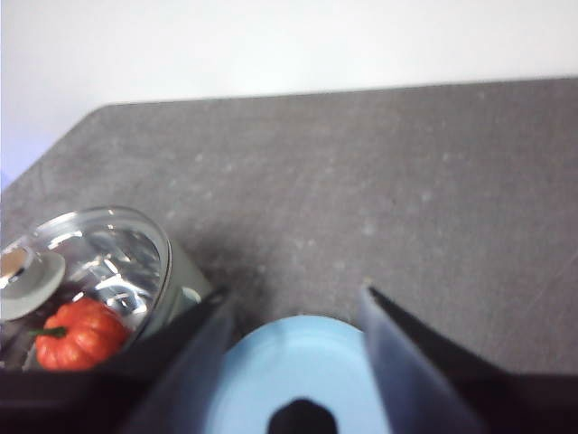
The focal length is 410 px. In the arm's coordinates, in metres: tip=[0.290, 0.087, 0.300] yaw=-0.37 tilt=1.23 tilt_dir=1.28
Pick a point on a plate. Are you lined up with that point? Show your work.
Plate: pixel (289, 381)
Where the gripper would land if it went straight down: below the picture
Error right in the picture ≈ -0.066 m
Error up in the picture ≈ 0.115 m
Picture right, in the arm's axes = (cos(yaw), sin(yaw)) = (cos(-0.37), sin(-0.37)) = (0.932, -0.362)
Picture up, in the arm's axes = (-sin(yaw), cos(yaw)) = (0.362, 0.932)
Move = error right × picture right + error up × picture up = -0.066 × (0.932, -0.362) + 0.115 × (0.362, 0.932) = (-0.020, 0.131) m
Goal = tip + move = (0.290, 0.087) + (-0.020, 0.131) = (0.270, 0.218) m
Length of the move = √((-0.020)² + 0.131²) = 0.133 m
Lined up (within 0.02 m)? 0.133 ≥ 0.02, so no
